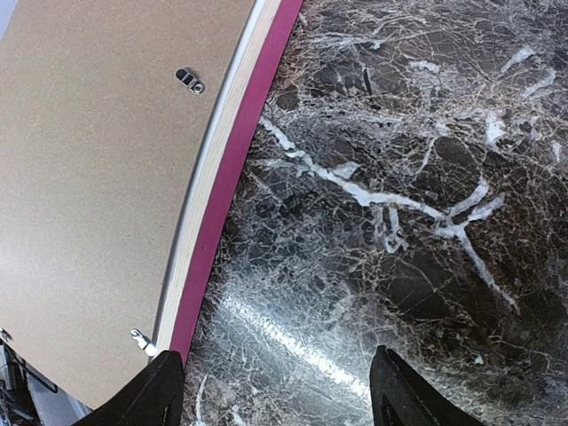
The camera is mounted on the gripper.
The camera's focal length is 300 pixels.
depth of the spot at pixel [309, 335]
0.147 m
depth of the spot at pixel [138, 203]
0.188 m
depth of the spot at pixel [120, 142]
0.190 m
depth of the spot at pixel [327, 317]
0.143 m
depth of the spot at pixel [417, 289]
0.120 m
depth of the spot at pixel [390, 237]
0.130 m
